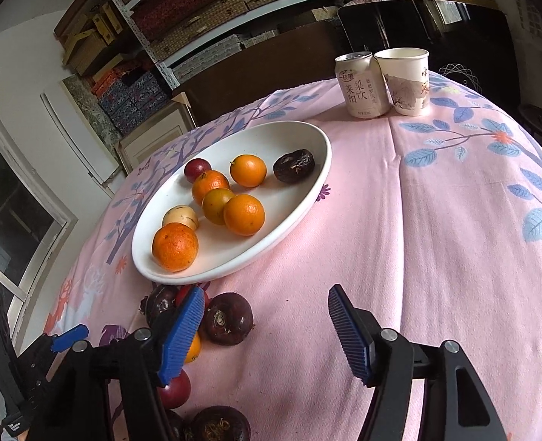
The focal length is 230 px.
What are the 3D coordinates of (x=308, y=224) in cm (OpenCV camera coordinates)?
(3.2, 0.3, 19.9)

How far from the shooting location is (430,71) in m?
0.300

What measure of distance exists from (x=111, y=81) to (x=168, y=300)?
5.305 ft

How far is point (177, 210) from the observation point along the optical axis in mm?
238

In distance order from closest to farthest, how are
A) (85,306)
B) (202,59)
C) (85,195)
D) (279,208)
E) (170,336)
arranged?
1. (170,336)
2. (279,208)
3. (85,306)
4. (202,59)
5. (85,195)

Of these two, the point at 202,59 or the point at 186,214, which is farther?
the point at 202,59

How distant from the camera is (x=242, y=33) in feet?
2.895

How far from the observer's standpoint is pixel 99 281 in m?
0.303

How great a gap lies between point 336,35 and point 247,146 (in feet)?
2.876

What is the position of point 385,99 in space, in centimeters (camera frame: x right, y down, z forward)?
(15.4, -16.4, 25.7)

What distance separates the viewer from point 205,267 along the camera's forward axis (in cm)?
20.3

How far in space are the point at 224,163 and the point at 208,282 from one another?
0.195m

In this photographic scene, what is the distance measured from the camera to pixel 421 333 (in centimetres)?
10.1

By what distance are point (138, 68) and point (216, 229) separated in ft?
5.272

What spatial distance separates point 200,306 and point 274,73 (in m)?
1.100

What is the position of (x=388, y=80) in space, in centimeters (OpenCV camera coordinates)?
(14.8, -17.7, 22.7)

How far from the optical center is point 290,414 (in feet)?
0.333

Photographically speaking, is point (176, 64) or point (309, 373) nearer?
point (309, 373)

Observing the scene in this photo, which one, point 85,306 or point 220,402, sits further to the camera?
point 85,306

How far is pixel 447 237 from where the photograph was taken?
12.8 centimetres

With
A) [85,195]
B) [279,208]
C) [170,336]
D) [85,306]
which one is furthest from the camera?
[85,195]

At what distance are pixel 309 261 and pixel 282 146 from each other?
0.176 meters

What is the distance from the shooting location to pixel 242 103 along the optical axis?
105.4cm
